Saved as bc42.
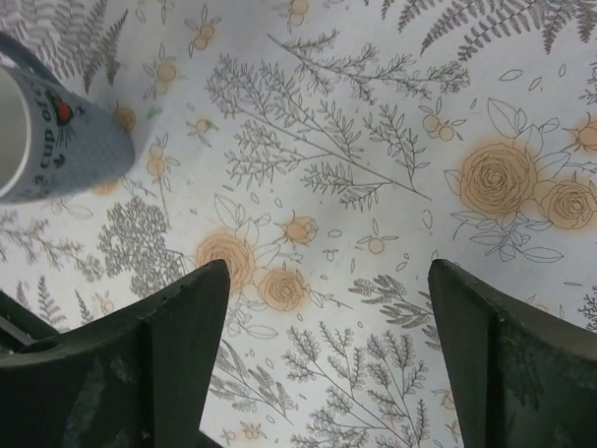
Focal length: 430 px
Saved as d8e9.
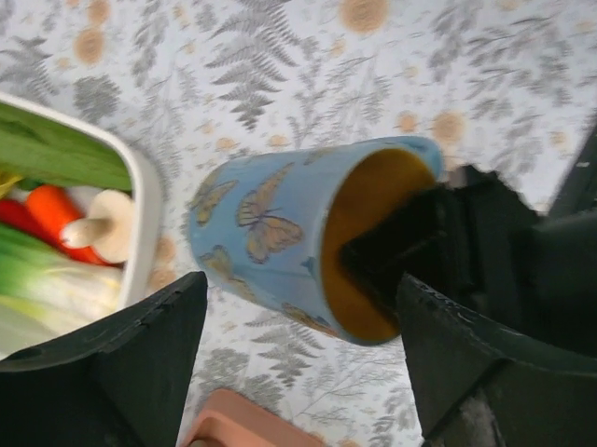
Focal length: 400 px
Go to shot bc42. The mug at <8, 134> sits 232mm from the camera.
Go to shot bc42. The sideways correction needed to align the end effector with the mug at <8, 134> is 176mm to the left.
